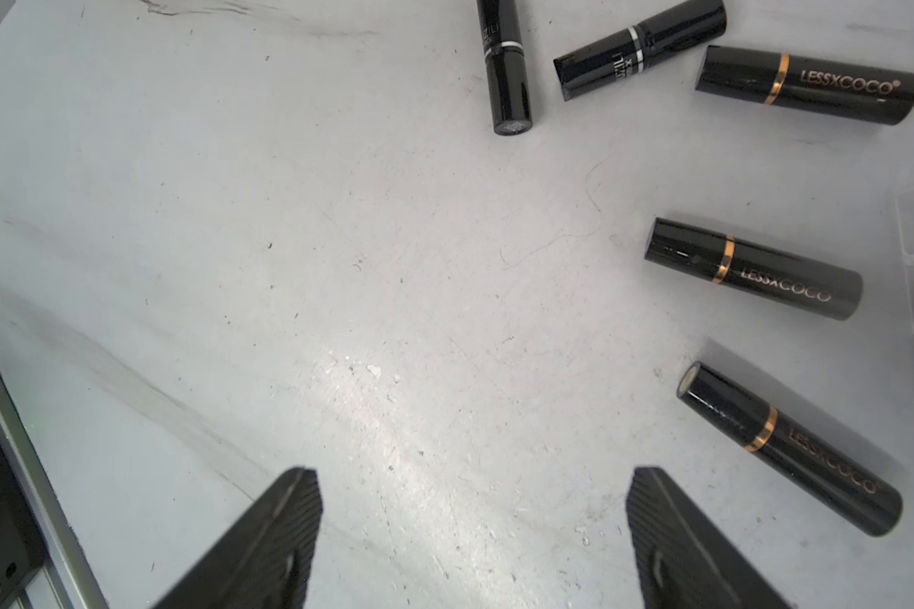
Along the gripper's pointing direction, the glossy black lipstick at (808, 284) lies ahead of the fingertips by 88 millimeters.
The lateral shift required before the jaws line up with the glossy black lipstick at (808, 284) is 133 millimeters right.
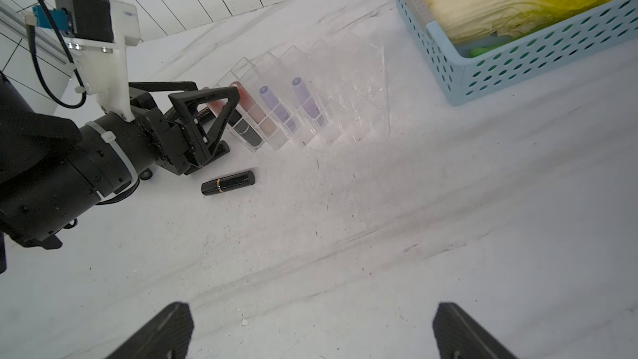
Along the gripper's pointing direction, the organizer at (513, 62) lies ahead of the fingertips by 218 millimeters.
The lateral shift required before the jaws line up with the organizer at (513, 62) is 202 millimeters right.
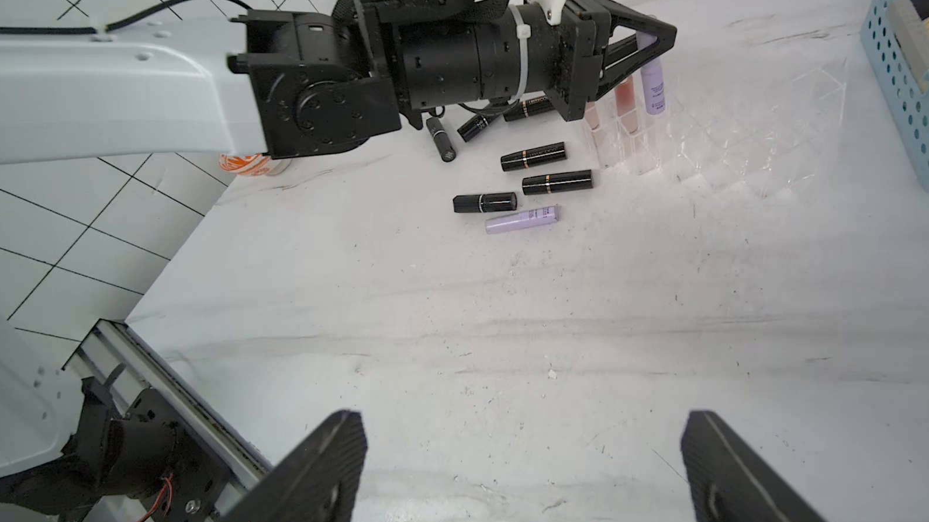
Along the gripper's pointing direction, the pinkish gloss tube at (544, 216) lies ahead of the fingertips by 315 millimeters.
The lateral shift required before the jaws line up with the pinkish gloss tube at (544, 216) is 21 millimeters right.
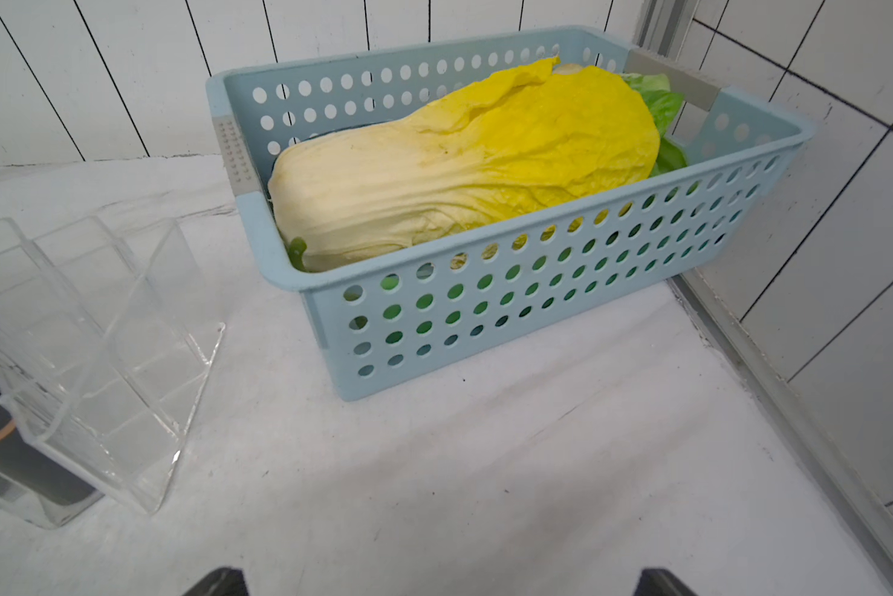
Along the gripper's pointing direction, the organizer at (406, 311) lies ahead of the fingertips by 101 millimeters.
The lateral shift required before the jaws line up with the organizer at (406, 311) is 16 millimeters left.
